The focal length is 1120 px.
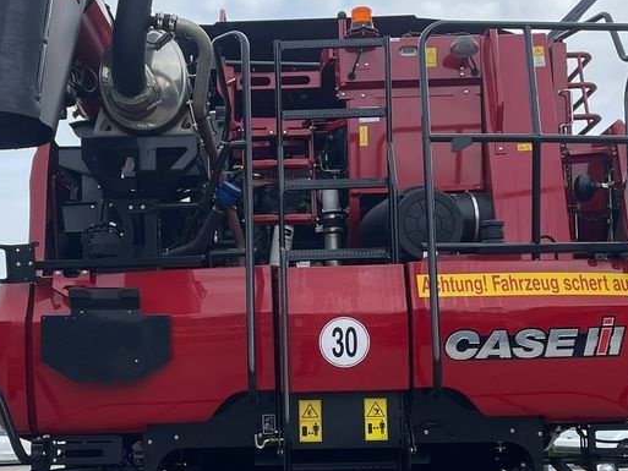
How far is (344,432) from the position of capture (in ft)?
12.2

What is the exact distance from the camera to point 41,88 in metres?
3.23

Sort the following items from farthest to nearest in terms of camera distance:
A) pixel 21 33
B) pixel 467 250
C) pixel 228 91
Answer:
pixel 228 91, pixel 467 250, pixel 21 33

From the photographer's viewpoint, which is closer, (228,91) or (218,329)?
(218,329)

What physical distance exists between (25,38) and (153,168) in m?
0.77

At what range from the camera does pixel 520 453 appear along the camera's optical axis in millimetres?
4147

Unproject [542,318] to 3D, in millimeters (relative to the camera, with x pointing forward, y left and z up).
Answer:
(3699, -745, -274)

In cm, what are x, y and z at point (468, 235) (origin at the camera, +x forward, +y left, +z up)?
(435, -59, 0)

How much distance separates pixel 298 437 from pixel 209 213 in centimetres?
96

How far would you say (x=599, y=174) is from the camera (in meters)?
4.98

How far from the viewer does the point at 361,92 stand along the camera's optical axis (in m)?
5.33

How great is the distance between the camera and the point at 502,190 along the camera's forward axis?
4.72m

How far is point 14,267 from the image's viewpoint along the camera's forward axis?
3.79 metres

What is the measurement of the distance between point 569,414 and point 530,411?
5.1 inches

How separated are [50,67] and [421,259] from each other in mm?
1426

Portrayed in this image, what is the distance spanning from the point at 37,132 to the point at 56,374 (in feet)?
2.90

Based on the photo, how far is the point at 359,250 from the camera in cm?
416

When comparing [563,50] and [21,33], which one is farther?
[563,50]

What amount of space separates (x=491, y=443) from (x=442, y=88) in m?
1.86

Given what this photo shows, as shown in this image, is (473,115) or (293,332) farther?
(473,115)

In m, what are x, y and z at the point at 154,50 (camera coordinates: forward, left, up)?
(3.79, 0.54, 0.62)

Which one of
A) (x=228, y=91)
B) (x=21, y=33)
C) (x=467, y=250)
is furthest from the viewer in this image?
(x=228, y=91)

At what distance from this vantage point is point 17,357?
3726mm
